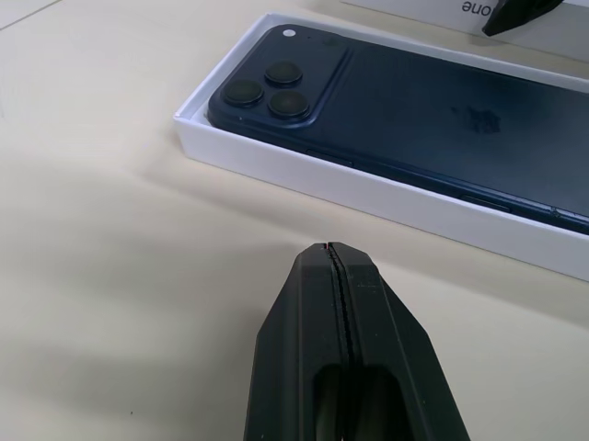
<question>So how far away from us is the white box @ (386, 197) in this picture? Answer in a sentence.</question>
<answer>The range from the camera to the white box @ (386, 197) is 11.4 cm.</answer>
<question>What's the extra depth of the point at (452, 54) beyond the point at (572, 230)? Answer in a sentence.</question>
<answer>The depth of the point at (452, 54) exceeds that of the point at (572, 230) by 5.2 cm.</answer>
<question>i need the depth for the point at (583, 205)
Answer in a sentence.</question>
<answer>The point at (583, 205) sits 10.5 cm from the camera.</answer>
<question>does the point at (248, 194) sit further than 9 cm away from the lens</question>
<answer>Yes.</answer>
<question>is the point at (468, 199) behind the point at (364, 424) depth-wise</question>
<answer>Yes.</answer>
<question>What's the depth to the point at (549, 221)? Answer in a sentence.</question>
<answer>From where the picture was taken, the point at (549, 221) is about 10.5 cm away.</answer>
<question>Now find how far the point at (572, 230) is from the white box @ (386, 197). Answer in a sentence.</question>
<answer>The real-world distance between the white box @ (386, 197) and the point at (572, 230) is approximately 5.4 cm.</answer>
